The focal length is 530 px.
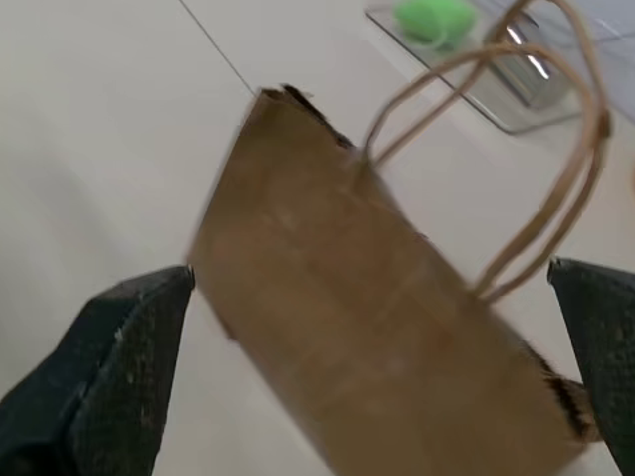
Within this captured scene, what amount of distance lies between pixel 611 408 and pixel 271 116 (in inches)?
7.79

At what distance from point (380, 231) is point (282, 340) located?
0.277ft

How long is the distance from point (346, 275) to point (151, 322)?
162 millimetres

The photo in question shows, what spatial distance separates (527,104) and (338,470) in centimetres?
41.7

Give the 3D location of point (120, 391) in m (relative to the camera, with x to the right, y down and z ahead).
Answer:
(-0.025, 0.020, 0.068)

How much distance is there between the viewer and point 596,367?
86 mm

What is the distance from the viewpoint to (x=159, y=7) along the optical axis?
0.506 meters

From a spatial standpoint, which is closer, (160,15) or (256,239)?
(256,239)

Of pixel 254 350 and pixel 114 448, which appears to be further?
pixel 254 350

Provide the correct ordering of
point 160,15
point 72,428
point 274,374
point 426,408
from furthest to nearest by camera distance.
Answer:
1. point 160,15
2. point 274,374
3. point 426,408
4. point 72,428

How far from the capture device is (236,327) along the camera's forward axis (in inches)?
11.50

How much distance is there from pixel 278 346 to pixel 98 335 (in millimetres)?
207

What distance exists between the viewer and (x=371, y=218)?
8.80 inches

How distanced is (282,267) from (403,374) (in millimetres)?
79

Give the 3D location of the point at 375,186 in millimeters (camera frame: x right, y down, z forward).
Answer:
(24, -22, 220)

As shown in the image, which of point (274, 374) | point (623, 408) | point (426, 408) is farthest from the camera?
point (274, 374)

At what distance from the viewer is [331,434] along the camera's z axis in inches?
10.11

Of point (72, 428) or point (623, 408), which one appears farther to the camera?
point (623, 408)

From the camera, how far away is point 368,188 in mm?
222

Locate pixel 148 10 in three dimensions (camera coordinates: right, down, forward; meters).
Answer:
(-0.161, -0.218, 0.498)

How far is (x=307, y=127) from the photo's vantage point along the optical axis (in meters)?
0.238

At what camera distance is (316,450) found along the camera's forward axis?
0.270m

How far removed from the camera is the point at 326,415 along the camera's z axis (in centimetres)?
25.6
